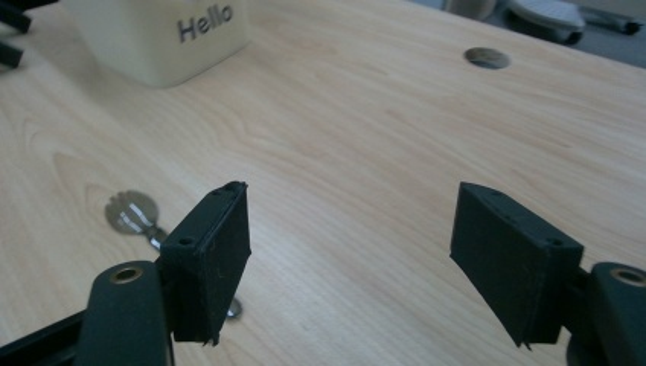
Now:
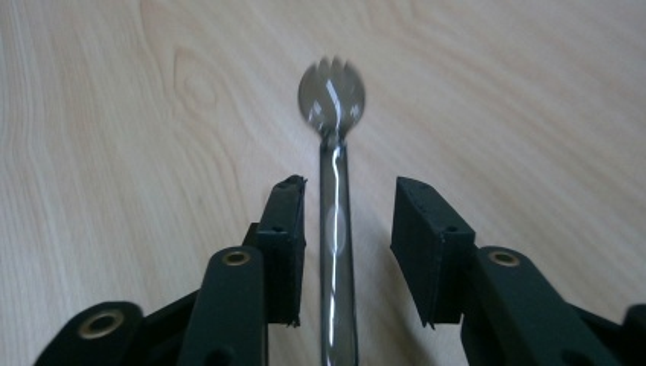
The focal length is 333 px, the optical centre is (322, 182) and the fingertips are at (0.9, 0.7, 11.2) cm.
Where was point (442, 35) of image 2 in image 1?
[264, 142]
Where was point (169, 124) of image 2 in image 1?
[87, 236]
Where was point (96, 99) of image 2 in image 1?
[27, 232]
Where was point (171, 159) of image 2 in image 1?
[91, 258]
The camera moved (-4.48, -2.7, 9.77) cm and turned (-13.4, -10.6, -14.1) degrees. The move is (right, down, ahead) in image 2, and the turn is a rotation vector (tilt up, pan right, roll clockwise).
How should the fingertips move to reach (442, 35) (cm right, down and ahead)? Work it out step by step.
Match in image 1: (264, 142)
Lens distortion: small
With the camera's turn undone = (264, 142) rotated by (13.4, 10.6, 14.1) degrees = (346, 55)
Shift in x = 346 - 442 = -96 px
Pixels from centre = 346 - 322 = 24 px
Depth = (focal length · move right - pixels from centre · move ahead) / shift = (333 · (-4.48) - 24 · 9.77) / (-96) = (-1491.84 - 234.48) / (-96) = -1726.32 / (-96) = 18.0 cm
Right of the camera = (x - centre x) · depth / focal length = (442 - 322) · 18.0 / 333 = 6.5 cm
Down from the camera = (y - centre y) · depth / focal length = (35 - 182) · 18.0 / 333 = -7.9 cm
Offset = (right, down, depth) - fingertips = (6.5, -7.9, 18.0) - (0.9, 0.7, 11.2) = (5.6, -8.6, 6.8) cm
Would the fingertips close on that exact spot? no
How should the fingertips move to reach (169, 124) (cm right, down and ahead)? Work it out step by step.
Match in image 1: (87, 236)
Lens distortion: small, but the shift is too small to rely on once the turn is undone
Estimated depth ≈ 15.5 cm
Right of the camera = (x - centre x) · depth / focal length = (169 - 322) · 15.5 / 333 = -7.1 cm
Down from the camera = (y - centre y) · depth / focal length = (124 - 182) · 15.5 / 333 = -2.7 cm
Offset = (right, down, depth) - fingertips = (-7.1, -2.7, 15.5) - (0.9, 0.7, 11.2) = (-8.0, -3.4, 4.3) cm
Would the fingertips close on that exact spot? no
